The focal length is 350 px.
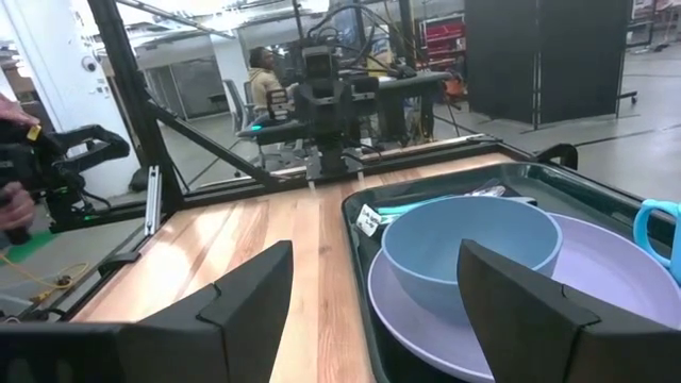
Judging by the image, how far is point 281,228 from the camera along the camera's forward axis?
1.908ft

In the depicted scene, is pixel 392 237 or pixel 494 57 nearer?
pixel 392 237

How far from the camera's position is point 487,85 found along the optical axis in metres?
4.17

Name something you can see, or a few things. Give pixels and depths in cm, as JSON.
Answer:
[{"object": "bowl", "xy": [426, 245], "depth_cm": 36.8}]

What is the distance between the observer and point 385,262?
0.37 meters

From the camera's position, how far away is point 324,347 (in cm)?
31.8

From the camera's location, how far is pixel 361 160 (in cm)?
77.9

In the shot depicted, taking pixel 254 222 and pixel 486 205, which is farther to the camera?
pixel 254 222

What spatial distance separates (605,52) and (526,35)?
2.462 feet

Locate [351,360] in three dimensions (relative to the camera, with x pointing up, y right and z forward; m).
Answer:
(-0.144, 0.009, 0.298)

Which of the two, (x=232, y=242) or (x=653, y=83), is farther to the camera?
(x=653, y=83)

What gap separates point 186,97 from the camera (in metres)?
4.48

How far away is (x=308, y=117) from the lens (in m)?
0.56

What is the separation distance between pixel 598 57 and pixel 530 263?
406.6cm

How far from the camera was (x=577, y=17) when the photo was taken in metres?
3.23

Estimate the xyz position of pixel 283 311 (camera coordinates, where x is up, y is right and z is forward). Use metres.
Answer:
(-0.032, -0.016, 0.093)

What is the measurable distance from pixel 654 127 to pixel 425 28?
8.863ft

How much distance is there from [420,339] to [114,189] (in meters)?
4.19
